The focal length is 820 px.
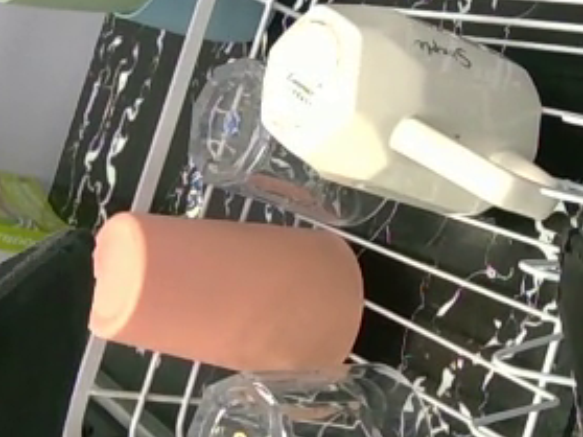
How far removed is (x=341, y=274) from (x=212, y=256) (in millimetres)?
77

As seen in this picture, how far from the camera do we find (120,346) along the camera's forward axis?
2.123 feet

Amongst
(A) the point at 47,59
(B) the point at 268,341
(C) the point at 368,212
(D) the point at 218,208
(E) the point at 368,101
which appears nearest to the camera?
(E) the point at 368,101

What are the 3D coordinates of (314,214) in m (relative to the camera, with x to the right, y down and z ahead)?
(0.013, -0.003, 0.446)

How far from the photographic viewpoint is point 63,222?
762 mm

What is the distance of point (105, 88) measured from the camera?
751 millimetres

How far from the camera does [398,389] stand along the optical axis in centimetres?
41.5

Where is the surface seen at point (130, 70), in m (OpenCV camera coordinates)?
(-0.142, -0.132, 0.725)

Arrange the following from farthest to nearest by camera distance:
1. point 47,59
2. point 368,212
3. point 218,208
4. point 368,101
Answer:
point 47,59 → point 218,208 → point 368,212 → point 368,101

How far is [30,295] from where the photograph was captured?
12.3 centimetres

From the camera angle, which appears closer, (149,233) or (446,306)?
(149,233)

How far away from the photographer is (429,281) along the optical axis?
17.25 inches

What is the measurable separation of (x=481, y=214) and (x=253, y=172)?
0.392 ft

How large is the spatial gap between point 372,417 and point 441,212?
103 mm

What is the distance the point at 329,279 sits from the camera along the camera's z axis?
43.3 centimetres

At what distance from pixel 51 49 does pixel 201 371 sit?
0.40 metres

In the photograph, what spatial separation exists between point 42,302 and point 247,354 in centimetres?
29.0

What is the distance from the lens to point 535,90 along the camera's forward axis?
40.9 cm

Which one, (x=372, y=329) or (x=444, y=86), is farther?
(x=372, y=329)

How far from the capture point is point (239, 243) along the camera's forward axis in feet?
1.35

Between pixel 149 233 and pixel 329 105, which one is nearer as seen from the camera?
pixel 329 105

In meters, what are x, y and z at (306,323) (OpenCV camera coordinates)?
(0.008, 0.052, 0.421)

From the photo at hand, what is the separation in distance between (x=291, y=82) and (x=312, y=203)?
10.4 centimetres
